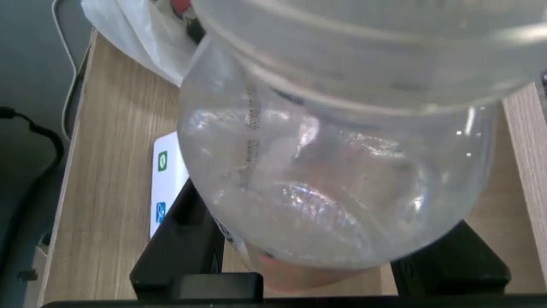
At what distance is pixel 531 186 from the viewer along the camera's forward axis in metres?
0.25

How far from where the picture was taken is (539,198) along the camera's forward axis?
0.786 ft

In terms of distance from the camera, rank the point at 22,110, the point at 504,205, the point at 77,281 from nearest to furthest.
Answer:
1. the point at 77,281
2. the point at 504,205
3. the point at 22,110

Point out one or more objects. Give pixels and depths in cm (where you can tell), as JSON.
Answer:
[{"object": "shopping bag", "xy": [140, 31], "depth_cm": 23.3}, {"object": "clear jar", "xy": [343, 162]}, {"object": "scanner", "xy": [171, 185], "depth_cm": 23.4}]

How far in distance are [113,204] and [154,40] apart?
0.470 ft

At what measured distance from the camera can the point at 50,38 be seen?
2.580ft

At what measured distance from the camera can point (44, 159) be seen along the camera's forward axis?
0.72m

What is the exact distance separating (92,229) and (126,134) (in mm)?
85

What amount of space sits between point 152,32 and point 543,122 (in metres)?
0.35

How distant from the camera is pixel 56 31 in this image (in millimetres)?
800

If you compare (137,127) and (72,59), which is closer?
(137,127)

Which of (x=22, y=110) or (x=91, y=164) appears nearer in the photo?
(x=91, y=164)

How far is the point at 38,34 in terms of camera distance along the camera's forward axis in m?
0.77

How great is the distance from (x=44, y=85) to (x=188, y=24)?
70.0 centimetres

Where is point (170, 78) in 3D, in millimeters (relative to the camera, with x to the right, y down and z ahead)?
(-98, -72, 269)

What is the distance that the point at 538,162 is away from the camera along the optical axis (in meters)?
0.24

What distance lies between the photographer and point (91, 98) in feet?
0.79

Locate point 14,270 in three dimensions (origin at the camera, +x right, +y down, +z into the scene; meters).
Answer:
(-0.607, 0.279, 0.650)
